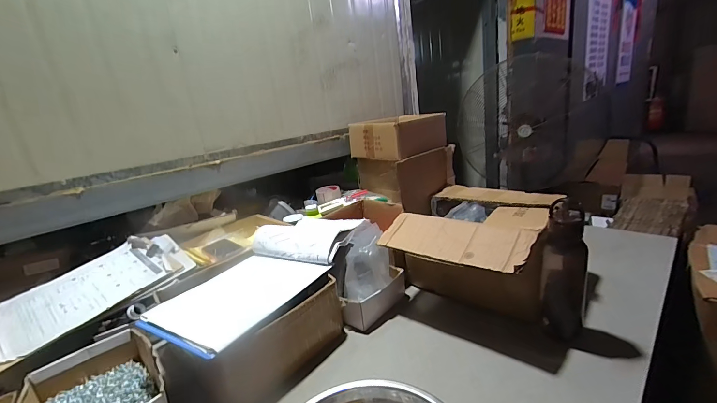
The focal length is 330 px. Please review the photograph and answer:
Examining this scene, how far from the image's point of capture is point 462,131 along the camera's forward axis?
2.24 m

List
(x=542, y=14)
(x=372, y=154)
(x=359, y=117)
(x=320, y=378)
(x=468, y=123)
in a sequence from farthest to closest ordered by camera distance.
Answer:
(x=468, y=123) → (x=542, y=14) → (x=359, y=117) → (x=372, y=154) → (x=320, y=378)

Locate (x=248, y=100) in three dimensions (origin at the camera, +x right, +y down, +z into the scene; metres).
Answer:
(-0.342, -0.313, 1.019)

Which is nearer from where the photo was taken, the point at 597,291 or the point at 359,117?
the point at 597,291

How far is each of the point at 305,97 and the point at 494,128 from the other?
145.1 centimetres

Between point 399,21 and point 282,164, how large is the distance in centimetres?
82.0

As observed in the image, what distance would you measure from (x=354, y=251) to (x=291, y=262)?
14.1cm

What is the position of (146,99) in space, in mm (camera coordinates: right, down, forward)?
(-535, -257, 830)

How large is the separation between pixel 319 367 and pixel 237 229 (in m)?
0.55

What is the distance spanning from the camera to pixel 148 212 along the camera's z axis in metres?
0.96

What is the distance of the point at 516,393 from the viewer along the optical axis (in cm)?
49.2

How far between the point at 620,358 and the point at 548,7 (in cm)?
204.5

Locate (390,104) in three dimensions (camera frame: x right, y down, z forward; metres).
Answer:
(0.133, -0.408, 1.382)

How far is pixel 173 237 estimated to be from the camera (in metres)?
0.90

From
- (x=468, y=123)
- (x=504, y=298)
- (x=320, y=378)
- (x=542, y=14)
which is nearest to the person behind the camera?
(x=320, y=378)

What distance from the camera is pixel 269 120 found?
3.479 ft

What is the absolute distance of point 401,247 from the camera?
653mm

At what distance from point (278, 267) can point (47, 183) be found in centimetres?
53.2

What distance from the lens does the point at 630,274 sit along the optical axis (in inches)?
27.94

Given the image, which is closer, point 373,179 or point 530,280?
point 530,280

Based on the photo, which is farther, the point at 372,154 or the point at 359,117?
the point at 359,117

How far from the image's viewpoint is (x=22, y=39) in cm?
66.4

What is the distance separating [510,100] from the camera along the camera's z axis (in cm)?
202.2
